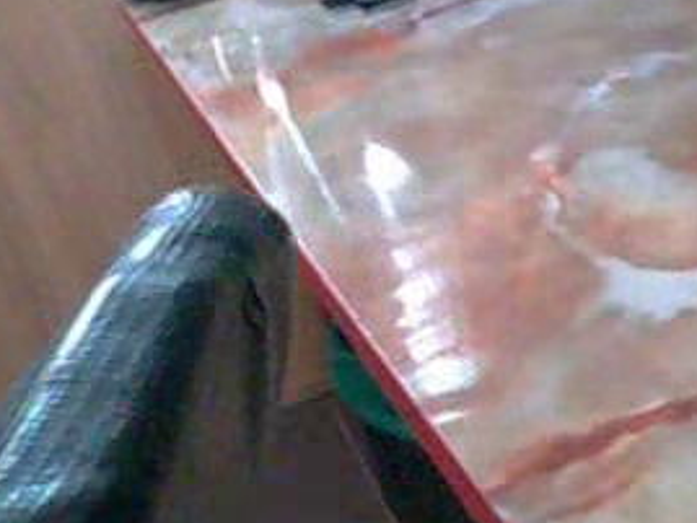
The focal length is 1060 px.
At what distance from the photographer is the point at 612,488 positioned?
22.2 cm

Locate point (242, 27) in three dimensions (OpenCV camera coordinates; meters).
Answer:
(-0.059, -0.131, 0.589)

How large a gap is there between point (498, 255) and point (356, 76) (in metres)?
0.191

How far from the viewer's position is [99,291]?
3.37 inches

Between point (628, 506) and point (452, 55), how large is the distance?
0.985 feet

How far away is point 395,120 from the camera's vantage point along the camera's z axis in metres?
0.427

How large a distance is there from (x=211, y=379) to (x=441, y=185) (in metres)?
0.292

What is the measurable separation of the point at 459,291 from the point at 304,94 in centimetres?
20.0

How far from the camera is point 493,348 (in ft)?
0.908

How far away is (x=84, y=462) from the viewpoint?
6.6cm

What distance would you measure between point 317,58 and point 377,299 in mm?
234

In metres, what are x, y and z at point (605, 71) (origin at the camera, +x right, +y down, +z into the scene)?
(0.106, -0.079, 0.420)

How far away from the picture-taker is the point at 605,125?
0.374 metres

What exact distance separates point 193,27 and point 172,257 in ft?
1.789

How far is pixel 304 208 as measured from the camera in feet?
1.244

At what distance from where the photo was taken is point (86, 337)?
78mm

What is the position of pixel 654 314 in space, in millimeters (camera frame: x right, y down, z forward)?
(80, 14, 269)

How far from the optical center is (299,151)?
1.390ft
